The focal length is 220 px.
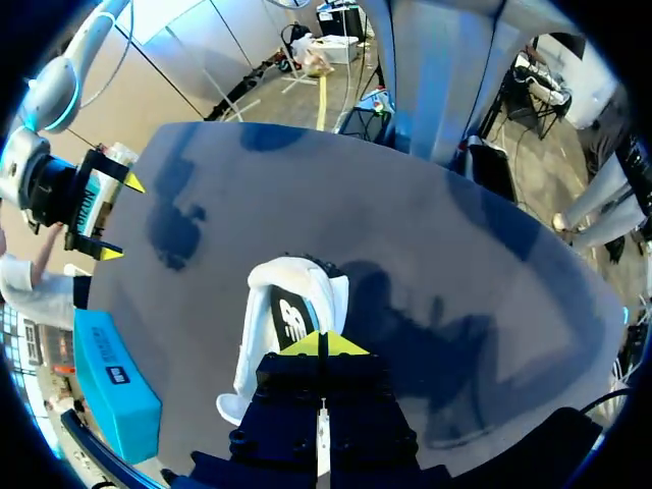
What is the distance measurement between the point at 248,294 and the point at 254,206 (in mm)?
138

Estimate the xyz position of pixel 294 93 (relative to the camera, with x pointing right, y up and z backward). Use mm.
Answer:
(-254, 1351, -1495)

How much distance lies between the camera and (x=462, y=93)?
1.105 feet

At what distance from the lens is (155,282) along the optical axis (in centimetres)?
34.6

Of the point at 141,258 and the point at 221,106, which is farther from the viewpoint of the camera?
the point at 221,106

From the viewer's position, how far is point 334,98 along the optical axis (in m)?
1.37

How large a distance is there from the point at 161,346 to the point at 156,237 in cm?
23.8

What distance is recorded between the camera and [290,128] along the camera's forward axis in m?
0.35

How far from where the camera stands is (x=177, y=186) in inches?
15.62

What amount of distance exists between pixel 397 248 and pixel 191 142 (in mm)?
552

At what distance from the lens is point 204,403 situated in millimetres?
260

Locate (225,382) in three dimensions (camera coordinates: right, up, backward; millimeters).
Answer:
(-154, -208, -264)

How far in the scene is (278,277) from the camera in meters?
0.17

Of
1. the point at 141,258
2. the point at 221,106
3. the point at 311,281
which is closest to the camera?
the point at 311,281

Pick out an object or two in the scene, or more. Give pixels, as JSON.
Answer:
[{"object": "shoe", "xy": [290, 295]}]

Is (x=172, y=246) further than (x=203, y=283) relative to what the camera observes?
Yes

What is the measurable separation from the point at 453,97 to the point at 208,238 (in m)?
0.62

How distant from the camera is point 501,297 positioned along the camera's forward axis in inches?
8.21
